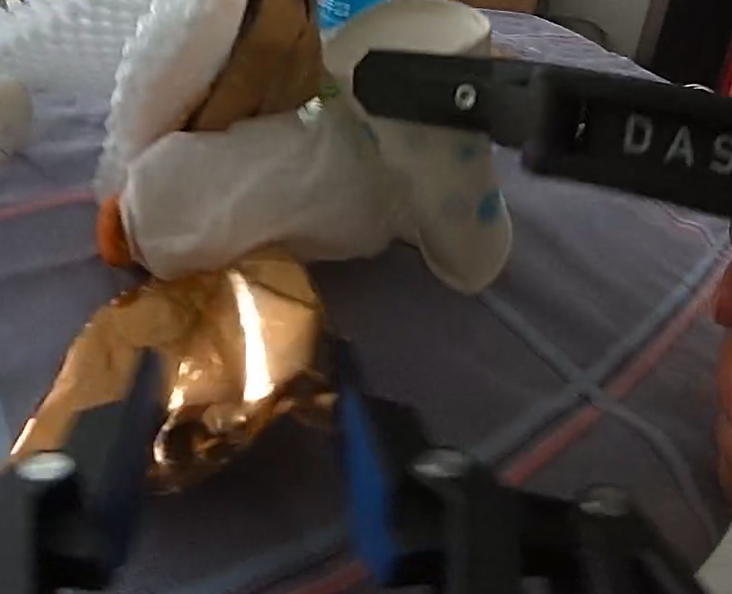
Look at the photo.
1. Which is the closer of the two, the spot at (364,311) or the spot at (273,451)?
The spot at (273,451)
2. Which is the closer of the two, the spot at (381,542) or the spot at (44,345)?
The spot at (381,542)
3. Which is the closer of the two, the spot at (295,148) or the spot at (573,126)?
The spot at (573,126)
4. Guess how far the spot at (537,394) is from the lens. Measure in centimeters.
~15.4 cm
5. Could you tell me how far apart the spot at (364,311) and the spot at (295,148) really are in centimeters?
~5.1 cm
